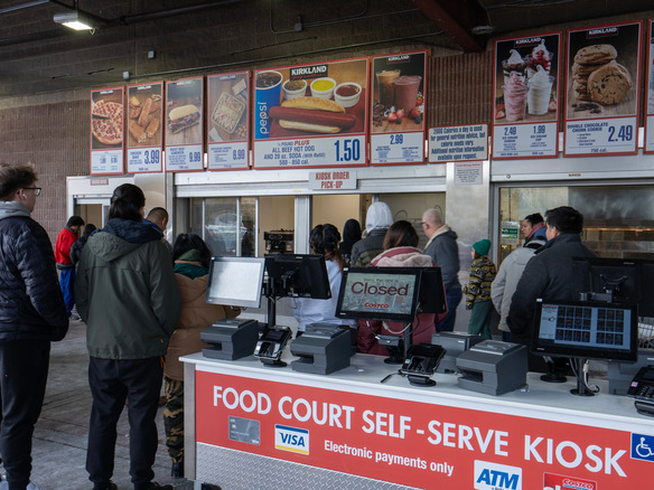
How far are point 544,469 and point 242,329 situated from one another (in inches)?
64.6

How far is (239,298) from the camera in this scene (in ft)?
9.98

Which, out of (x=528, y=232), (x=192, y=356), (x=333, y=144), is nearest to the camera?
(x=192, y=356)

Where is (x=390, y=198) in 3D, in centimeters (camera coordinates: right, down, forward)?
(79, -58, 694)

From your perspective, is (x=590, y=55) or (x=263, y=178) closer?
(x=590, y=55)

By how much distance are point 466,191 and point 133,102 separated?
522 centimetres

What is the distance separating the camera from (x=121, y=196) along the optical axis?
3.02m

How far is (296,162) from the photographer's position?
7.22m

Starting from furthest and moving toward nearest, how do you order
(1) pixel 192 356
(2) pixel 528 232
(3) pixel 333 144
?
(3) pixel 333 144
(2) pixel 528 232
(1) pixel 192 356

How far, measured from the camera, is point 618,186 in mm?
5695

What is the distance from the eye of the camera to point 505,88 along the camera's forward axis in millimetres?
5959

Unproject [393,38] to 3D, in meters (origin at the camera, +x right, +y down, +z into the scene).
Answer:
(0.78, -2.41, 6.51)

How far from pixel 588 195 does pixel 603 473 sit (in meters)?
4.32

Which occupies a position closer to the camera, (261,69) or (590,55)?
(590,55)

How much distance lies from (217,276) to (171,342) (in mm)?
559

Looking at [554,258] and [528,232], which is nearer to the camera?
[554,258]

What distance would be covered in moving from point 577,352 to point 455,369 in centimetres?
61

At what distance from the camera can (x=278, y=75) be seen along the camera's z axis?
732 cm

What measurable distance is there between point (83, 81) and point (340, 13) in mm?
4507

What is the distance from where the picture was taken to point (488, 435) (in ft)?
7.68

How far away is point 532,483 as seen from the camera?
2251 millimetres

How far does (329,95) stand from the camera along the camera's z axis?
6.97 meters

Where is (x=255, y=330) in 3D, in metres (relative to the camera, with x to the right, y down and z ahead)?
(-0.40, 0.48, 3.16)
